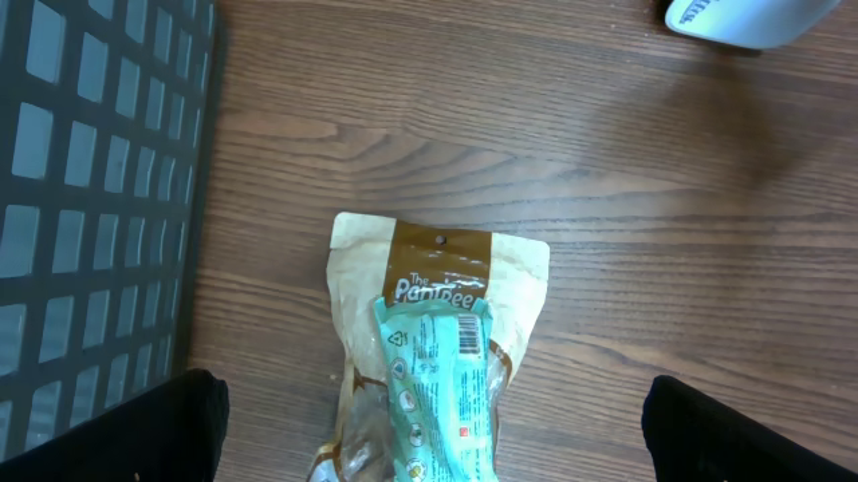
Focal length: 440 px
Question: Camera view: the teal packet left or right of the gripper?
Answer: right

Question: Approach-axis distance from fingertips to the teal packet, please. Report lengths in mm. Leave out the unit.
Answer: 128

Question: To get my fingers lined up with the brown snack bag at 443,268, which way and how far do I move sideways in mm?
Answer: right by 9

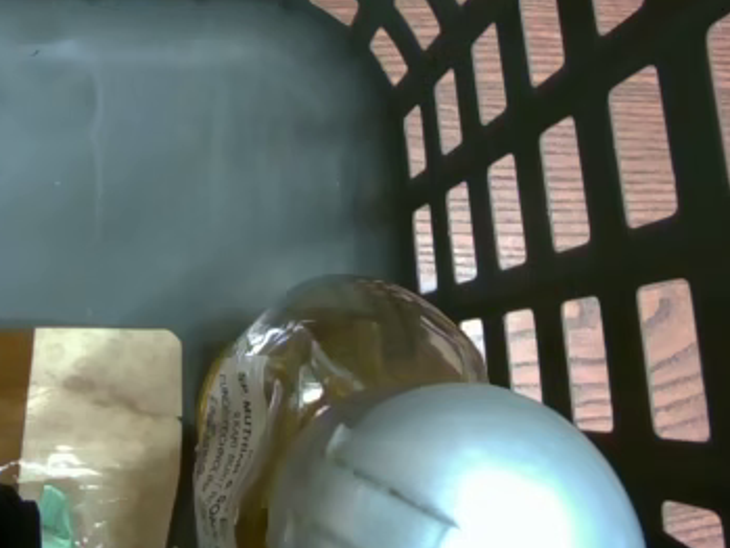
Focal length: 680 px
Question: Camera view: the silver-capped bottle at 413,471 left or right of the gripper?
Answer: right

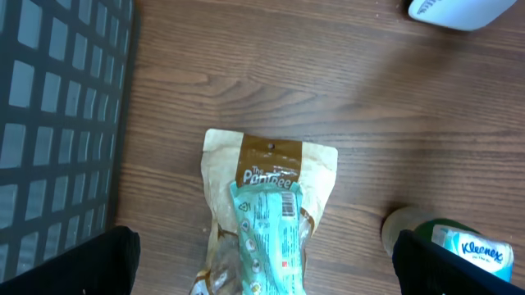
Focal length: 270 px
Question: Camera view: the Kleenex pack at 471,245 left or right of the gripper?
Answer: right

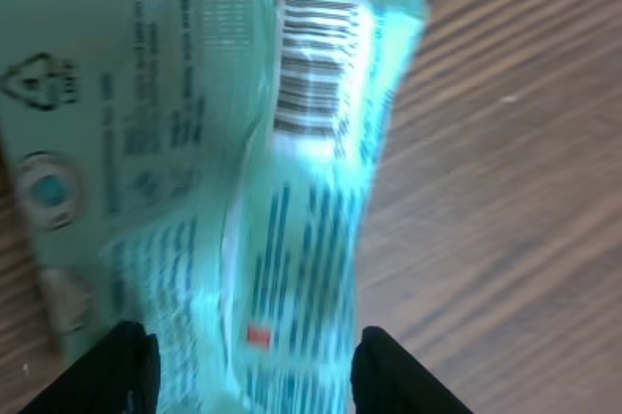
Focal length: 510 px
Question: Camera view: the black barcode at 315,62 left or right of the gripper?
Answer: right

